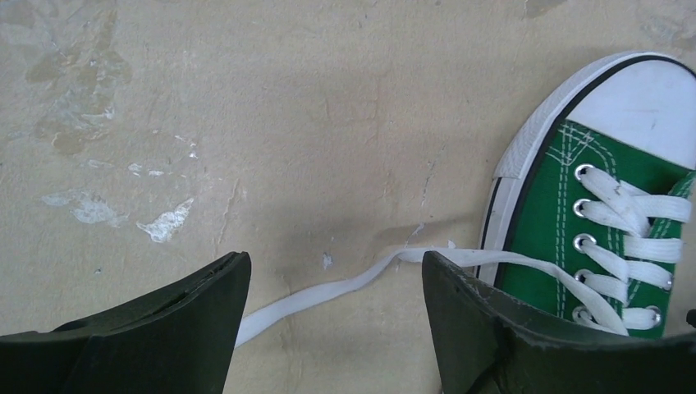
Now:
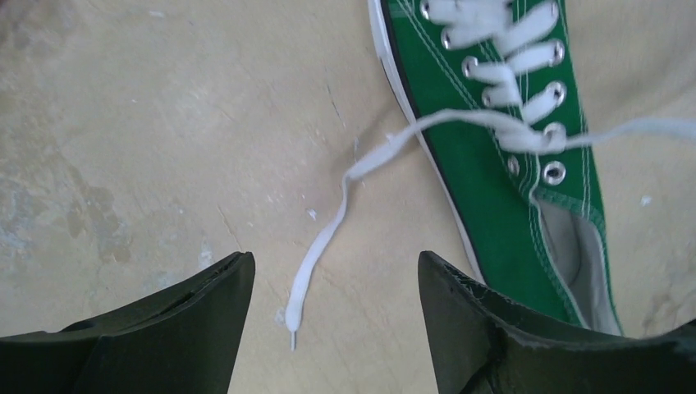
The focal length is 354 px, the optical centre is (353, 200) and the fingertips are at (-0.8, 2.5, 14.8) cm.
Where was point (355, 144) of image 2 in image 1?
[419, 228]
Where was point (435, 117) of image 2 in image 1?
[537, 263]
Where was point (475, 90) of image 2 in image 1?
[574, 264]
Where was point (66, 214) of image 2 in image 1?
[50, 55]
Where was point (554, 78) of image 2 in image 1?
[657, 304]
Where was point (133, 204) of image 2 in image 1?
[144, 106]
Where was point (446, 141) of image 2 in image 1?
[523, 278]
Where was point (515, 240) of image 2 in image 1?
out of view
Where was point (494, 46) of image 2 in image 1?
[623, 242]
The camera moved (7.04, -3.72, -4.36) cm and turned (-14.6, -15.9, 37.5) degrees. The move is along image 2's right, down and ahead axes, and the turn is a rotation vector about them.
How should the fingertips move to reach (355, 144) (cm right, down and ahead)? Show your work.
In image 1: (419, 228)
Lens distortion: small
Without the rotation = (419, 228) rotated by (14.6, 15.9, -37.5) degrees = (499, 55)
Disparity in x = 499 - 355 = 144 px
Pixels from centre = 499 - 353 = 146 px
Depth = (focal length × move right - pixels from centre × move ahead) / disparity = (354 × 7.04 - 146 × (-4.36)) / 144 = (2492.16 - (-636.56)) / 144 = 3128.72 / 144 = 21.7 cm
Right of the camera = (x - centre x) × depth / focal length = (355 - 353) × 21.7 / 354 = 0.1 cm
Down from the camera = (y - centre y) × depth / focal length = (144 - 200) × 21.7 / 354 = -3.4 cm
From the fingertips = (right, down, depth) - fingertips = (0.1, -3.4, 21.7) - (-0.8, 2.5, 14.8) = (0.9, -5.9, 6.9) cm
If I closed now, would that point be between the fingertips? no
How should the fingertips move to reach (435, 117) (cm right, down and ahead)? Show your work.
In image 1: (537, 263)
Lens distortion: small
Without the rotation = (537, 263) rotated by (14.6, 15.9, -37.5) degrees = (659, -13)
Disparity in x = 659 - 435 = 224 px
Pixels from centre = 659 - 353 = 306 px
Depth = (focal length × move right - pixels from centre × move ahead) / disparity = (354 × 7.04 - 306 × (-4.36)) / 224 = (2492.16 - (-1334.16)) / 224 = 3826.32 / 224 = 17.1 cm
Right of the camera = (x - centre x) × depth / focal length = (435 - 353) × 17.1 / 354 = 4.0 cm
Down from the camera = (y - centre y) × depth / focal length = (117 - 200) × 17.1 / 354 = -4.0 cm
From the fingertips = (right, down, depth) - fingertips = (4.0, -4.0, 17.1) - (-0.8, 2.5, 14.8) = (4.8, -6.5, 2.3) cm
If I closed now, would that point be between the fingertips? no
